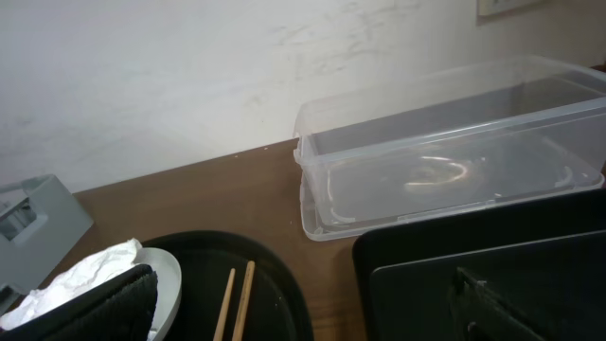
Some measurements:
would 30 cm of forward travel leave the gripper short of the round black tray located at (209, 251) No
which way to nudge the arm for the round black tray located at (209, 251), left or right Going by the photo, left.
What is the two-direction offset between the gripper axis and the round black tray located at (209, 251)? It's 11.4 cm left and 17.9 cm down in the gripper's frame.
